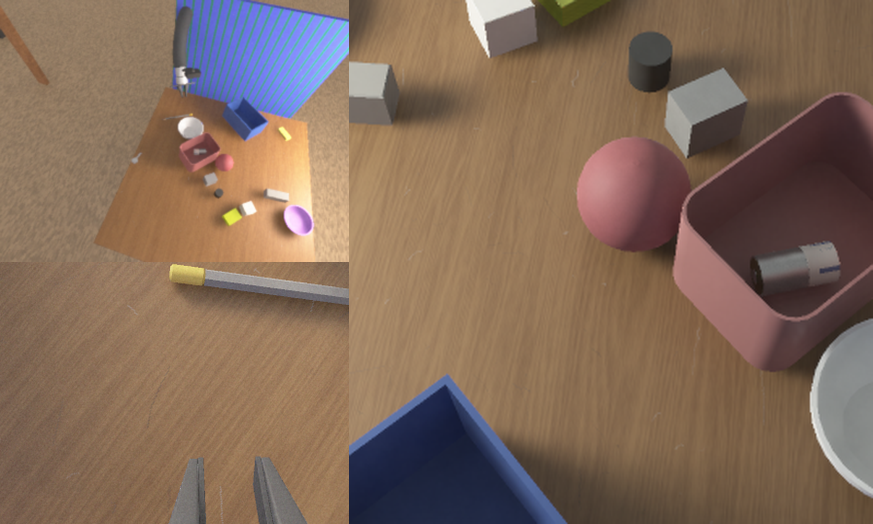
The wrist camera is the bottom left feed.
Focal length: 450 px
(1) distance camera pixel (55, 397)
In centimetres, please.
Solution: 18.0 centimetres
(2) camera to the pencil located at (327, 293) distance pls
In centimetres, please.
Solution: 18.4 centimetres
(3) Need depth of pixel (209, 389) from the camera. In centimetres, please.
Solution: 18.3 centimetres
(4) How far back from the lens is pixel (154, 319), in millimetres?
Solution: 186 millimetres
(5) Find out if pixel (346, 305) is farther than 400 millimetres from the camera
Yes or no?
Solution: No
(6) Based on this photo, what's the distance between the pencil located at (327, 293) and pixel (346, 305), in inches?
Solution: 0.5 inches
